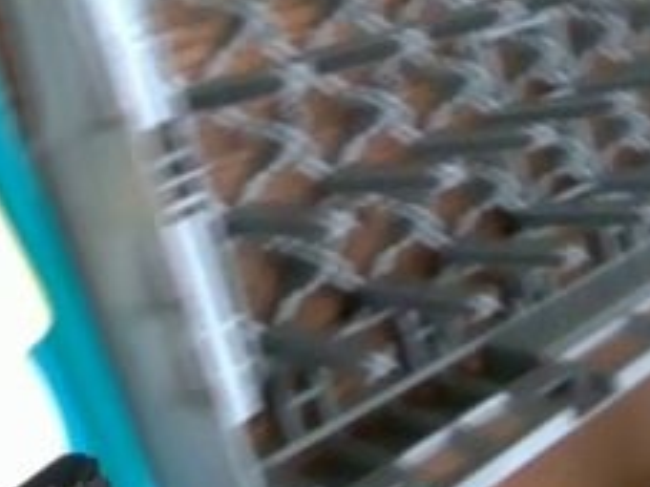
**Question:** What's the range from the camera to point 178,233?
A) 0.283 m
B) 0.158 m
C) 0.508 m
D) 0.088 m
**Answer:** A

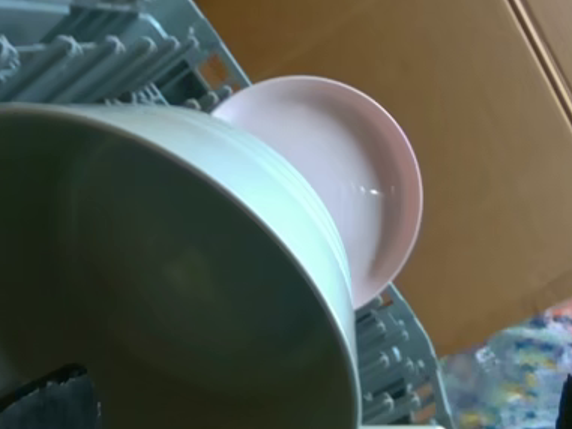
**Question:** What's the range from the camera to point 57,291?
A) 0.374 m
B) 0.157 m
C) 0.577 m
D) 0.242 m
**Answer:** B

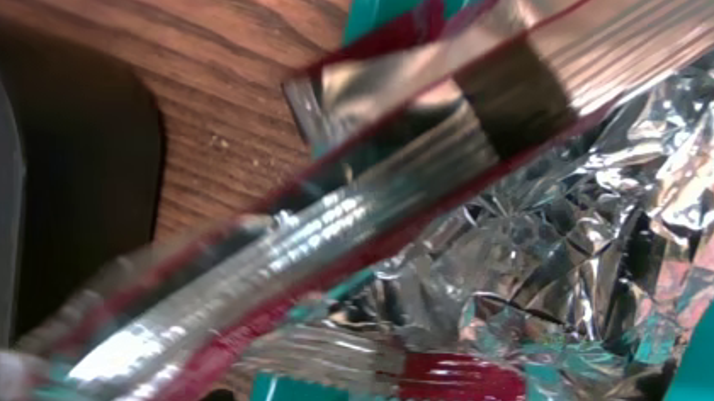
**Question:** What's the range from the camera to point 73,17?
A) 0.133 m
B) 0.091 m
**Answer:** A

